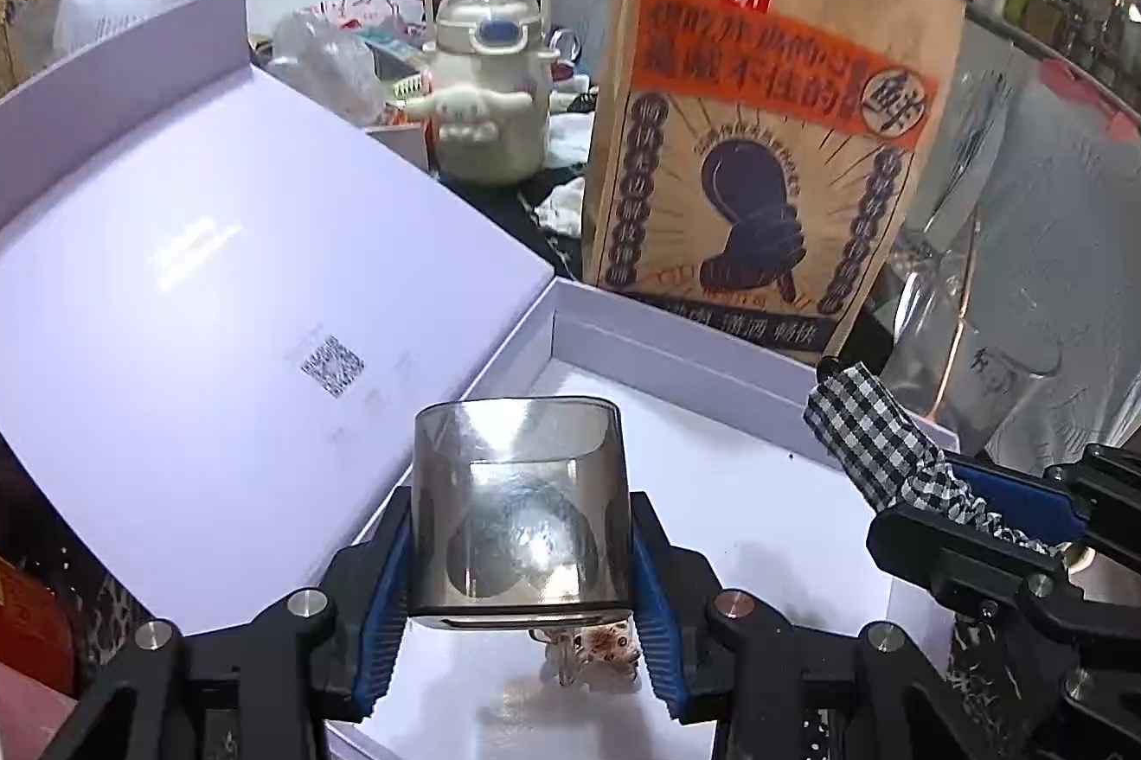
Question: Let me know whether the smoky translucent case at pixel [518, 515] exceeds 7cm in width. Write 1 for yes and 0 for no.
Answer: 0

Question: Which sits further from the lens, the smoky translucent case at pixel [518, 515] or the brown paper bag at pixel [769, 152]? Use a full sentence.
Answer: For the brown paper bag at pixel [769, 152] versus the smoky translucent case at pixel [518, 515], the deeper object is the brown paper bag.

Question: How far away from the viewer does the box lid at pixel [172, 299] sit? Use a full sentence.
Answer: The distance from the camera to the box lid at pixel [172, 299] is 17.5cm.

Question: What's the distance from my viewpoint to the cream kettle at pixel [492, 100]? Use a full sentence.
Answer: The range from the camera to the cream kettle at pixel [492, 100] is 34.0cm.

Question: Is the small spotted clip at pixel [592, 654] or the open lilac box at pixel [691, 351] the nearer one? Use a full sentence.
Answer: Of the open lilac box at pixel [691, 351] and the small spotted clip at pixel [592, 654], the one nearer the lens is the small spotted clip.

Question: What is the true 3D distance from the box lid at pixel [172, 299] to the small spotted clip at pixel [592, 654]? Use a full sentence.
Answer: The distance separating the box lid at pixel [172, 299] and the small spotted clip at pixel [592, 654] is roughly 20.7cm.

